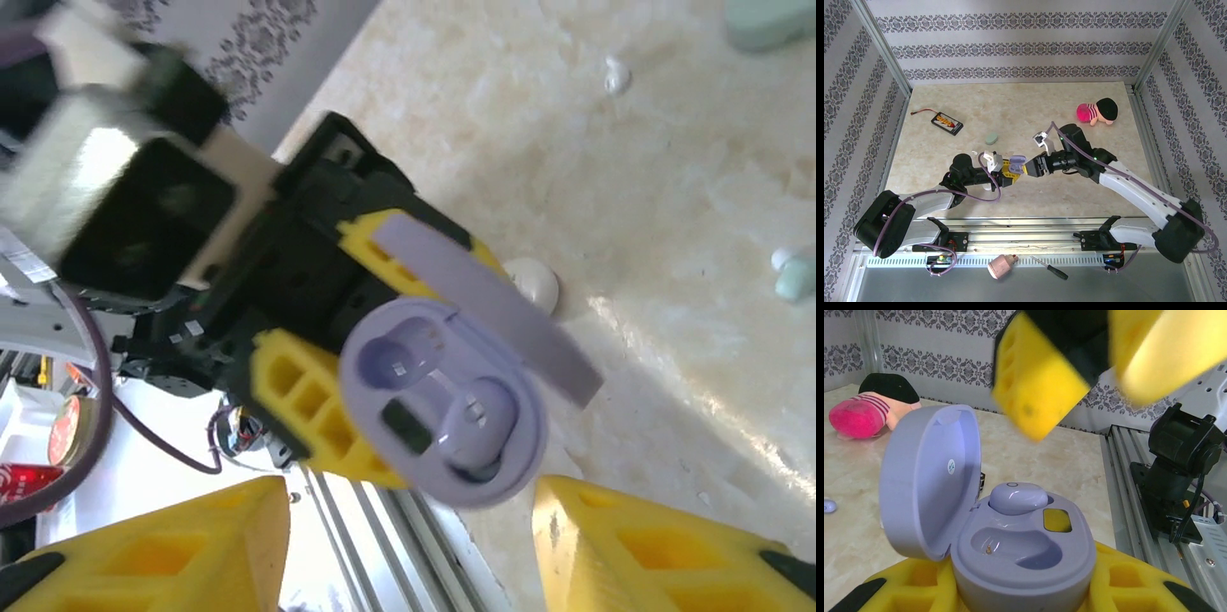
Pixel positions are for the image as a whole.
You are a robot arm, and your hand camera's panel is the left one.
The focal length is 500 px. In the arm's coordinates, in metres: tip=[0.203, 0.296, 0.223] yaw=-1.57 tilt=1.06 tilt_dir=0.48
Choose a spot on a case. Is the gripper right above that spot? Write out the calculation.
Case: at (440, 408)
Where the gripper would land: (489, 508)
Offset right in the picture ≈ -0.008 m
Offset up in the picture ≈ 0.022 m
Picture right, in the arm's axes = (cos(yaw), sin(yaw)) = (cos(-1.57), sin(-1.57)) = (0.001, -1.000)
Picture up, in the arm's axes = (-sin(yaw), cos(yaw)) = (1.000, 0.001)
Move = offset right · picture right + offset up · picture up = -0.008 · (0.001, -1.000) + 0.022 · (1.000, 0.001) = (0.022, 0.008) m
Target = tip + move = (0.203, 0.296) + (0.022, 0.008) = (0.225, 0.304) m
Distance to move = √(0.022² + 0.008²) = 0.023 m
Lined up (within 0.02 m)? 0.023 ≥ 0.02, so no
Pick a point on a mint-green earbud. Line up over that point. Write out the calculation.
Mint-green earbud: at (797, 274)
Where the gripper would land: (489, 508)
Offset right in the picture ≈ 0.075 m
Offset up in the picture ≈ 0.106 m
Picture right, in the arm's axes = (cos(yaw), sin(yaw)) = (cos(-1.57), sin(-1.57)) = (0.001, -1.000)
Picture up, in the arm's axes = (-sin(yaw), cos(yaw)) = (1.000, 0.001)
Move = offset right · picture right + offset up · picture up = 0.075 · (0.001, -1.000) + 0.106 · (1.000, 0.001) = (0.106, -0.075) m
Target = tip + move = (0.203, 0.296) + (0.106, -0.075) = (0.309, 0.221) m
Distance to move = √(0.106² + (-0.075)²) = 0.130 m
Lined up already (within 0.02 m)? 0.130 ≥ 0.02, so no
